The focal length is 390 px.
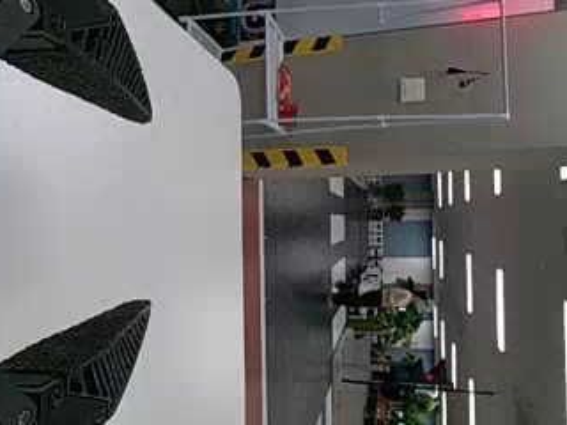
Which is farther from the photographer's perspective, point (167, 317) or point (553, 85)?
point (553, 85)

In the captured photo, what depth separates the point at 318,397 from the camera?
17.743 ft

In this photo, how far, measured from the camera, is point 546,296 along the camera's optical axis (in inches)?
159.32

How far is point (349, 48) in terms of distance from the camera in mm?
2111

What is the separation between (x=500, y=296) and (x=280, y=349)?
12.790 ft

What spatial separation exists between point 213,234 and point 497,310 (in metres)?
6.749

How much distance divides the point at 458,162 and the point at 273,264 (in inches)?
73.02

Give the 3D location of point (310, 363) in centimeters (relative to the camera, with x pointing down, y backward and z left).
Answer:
(199.2, -502.7, -36.7)

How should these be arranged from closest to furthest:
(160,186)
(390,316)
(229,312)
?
(160,186) → (229,312) → (390,316)

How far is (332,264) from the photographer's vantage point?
706.9 cm

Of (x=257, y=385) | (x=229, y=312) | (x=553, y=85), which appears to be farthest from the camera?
(x=257, y=385)

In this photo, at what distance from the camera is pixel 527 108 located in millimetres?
1830

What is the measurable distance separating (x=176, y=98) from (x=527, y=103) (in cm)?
195.5

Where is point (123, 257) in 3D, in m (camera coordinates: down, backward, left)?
(0.043, -0.368, 0.151)

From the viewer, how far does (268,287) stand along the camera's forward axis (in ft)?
10.936

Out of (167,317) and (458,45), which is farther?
(458,45)

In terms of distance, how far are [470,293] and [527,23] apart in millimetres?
7275

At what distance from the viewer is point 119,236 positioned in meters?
0.365

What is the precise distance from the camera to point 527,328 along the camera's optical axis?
4685mm

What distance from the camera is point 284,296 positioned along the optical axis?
3.829 m

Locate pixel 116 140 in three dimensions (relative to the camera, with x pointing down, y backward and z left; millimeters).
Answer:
(-67, -362, 155)

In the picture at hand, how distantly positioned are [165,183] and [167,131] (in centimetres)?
5.9

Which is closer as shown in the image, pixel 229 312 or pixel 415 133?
pixel 229 312
